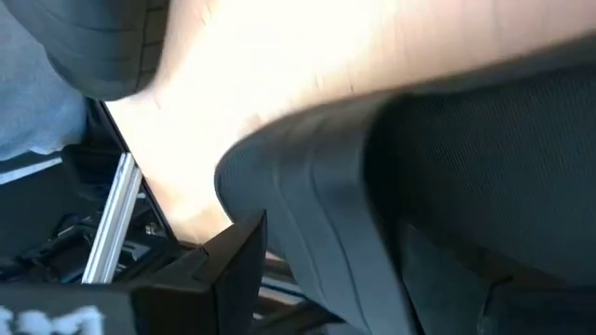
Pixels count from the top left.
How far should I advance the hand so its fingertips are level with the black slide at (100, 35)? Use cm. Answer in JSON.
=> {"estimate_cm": 9.2}
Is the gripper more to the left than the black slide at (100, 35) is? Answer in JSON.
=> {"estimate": false}
